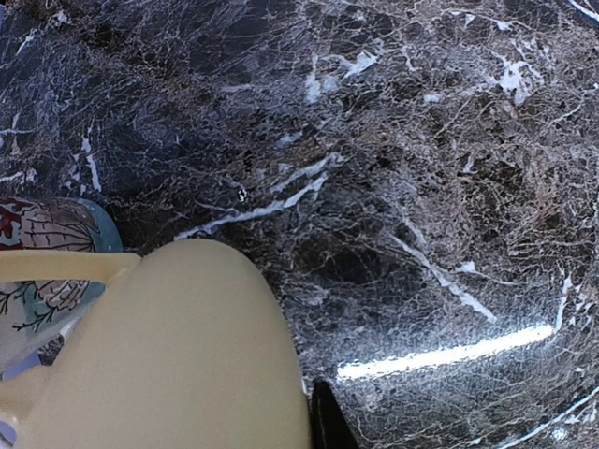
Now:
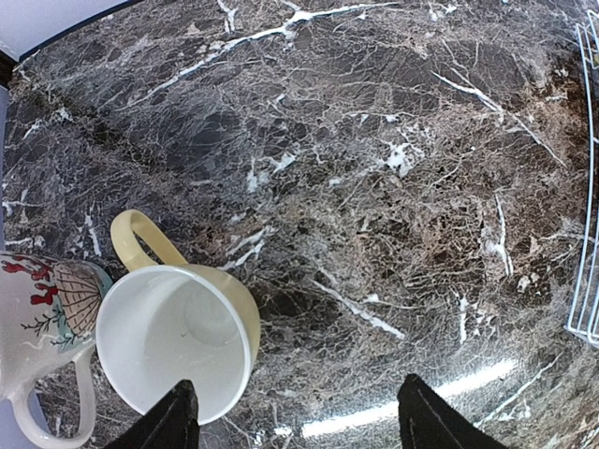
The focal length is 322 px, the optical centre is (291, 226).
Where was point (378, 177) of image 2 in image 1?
[488, 100]
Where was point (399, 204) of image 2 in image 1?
[512, 141]
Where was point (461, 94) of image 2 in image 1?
[582, 16]
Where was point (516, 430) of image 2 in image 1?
[576, 434]
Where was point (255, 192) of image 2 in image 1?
[317, 103]
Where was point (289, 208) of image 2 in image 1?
[366, 129]
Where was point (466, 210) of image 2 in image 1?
[586, 163]
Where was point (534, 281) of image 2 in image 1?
out of view
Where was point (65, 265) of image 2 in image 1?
[43, 208]
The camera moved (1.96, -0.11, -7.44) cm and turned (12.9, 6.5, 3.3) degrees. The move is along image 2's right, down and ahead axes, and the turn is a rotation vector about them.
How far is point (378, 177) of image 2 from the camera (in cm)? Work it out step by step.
Same point in image 1: (488, 100)
Lens distortion: too large to triangulate
Estimated depth ≈ 24.2 cm
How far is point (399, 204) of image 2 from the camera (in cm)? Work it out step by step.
Same point in image 1: (512, 141)
Lens distortion: too large to triangulate
Estimated depth ≈ 24.0 cm
